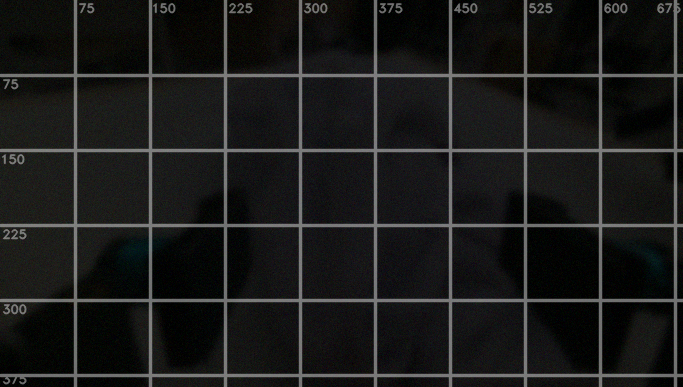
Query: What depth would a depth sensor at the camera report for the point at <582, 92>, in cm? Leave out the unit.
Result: 270.6
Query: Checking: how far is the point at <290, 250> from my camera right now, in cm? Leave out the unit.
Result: 14.3
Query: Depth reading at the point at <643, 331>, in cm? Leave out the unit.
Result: 19.0
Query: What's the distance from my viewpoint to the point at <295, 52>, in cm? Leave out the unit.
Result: 235.9
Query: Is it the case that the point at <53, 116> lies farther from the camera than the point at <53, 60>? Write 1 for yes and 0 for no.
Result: 0
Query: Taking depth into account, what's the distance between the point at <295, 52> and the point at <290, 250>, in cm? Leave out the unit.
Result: 244.0
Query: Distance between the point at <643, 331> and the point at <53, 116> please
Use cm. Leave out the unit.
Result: 43.0
